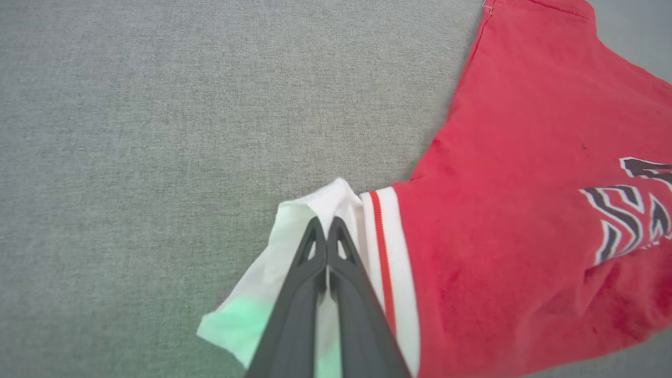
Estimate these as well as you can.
What's the range from the camera to the surface at (296, 13)?
Options: 9.0 cm | 37.0 cm | 18.2 cm
18.2 cm

Quick one: depth of the surface at (131, 190)?
Options: 12.6 cm | 19.4 cm
12.6 cm

Please report the distance between the lens and the surface at (248, 16).
Options: 38.0 cm | 17.6 cm | 25.8 cm | 11.9 cm
17.6 cm

The surface at (293, 294) and the surface at (142, 350): which is further from the camera?
Options: the surface at (293, 294) | the surface at (142, 350)
the surface at (142, 350)

